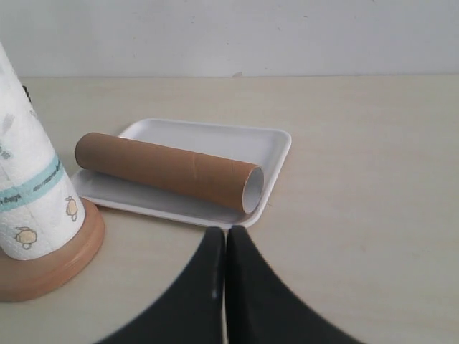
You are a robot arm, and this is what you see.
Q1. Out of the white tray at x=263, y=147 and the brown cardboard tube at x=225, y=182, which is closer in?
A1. the brown cardboard tube

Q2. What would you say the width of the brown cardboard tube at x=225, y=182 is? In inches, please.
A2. 1.9 inches

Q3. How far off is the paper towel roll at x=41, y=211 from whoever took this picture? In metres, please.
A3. 0.329 metres

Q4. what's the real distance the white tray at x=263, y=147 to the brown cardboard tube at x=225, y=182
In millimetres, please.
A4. 148 millimetres

